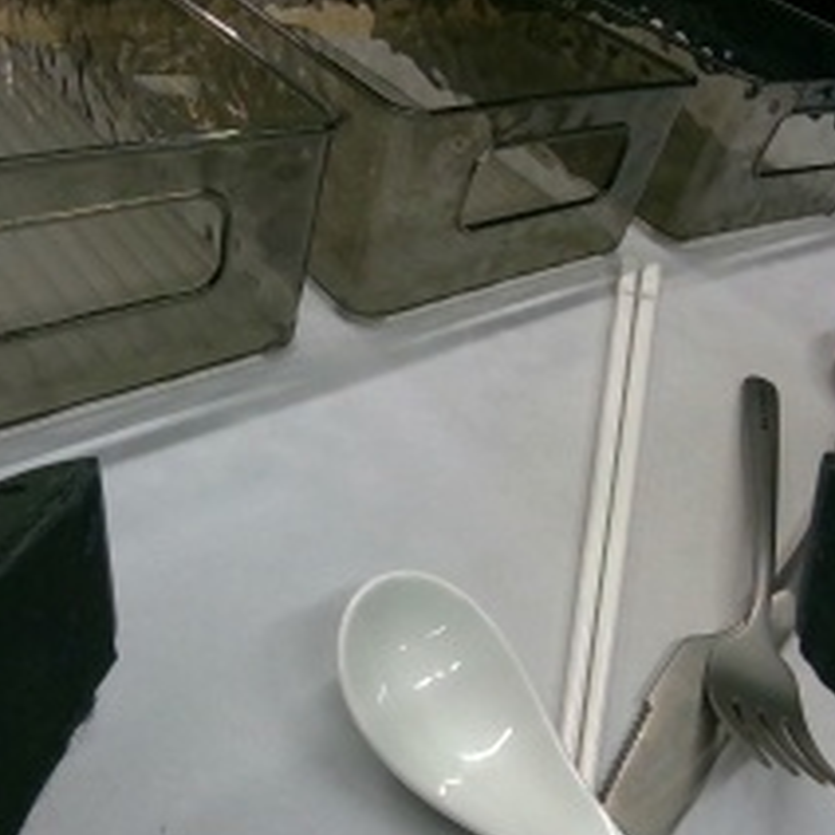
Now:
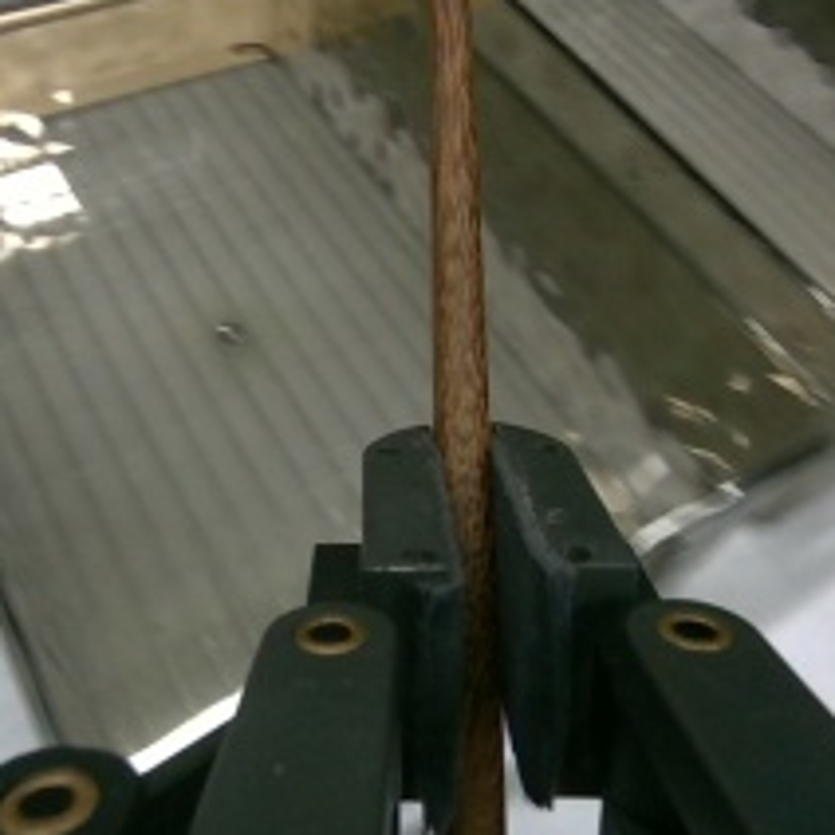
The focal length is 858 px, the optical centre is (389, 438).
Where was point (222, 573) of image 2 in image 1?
out of view
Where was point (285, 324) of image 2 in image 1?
out of view
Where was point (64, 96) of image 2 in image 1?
out of view
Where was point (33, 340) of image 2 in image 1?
out of view
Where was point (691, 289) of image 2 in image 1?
[264, 84]
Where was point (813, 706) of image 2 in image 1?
on the gripper
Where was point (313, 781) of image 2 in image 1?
on the gripper
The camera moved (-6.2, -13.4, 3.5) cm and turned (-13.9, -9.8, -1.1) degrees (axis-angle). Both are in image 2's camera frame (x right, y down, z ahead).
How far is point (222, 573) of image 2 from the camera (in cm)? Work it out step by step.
Match in image 1: out of view, so can't triangulate
Depth by eye ≈ 21.8 cm
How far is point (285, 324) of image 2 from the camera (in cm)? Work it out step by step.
Match in image 1: out of view, so can't triangulate
Depth by eye ≈ 26.2 cm
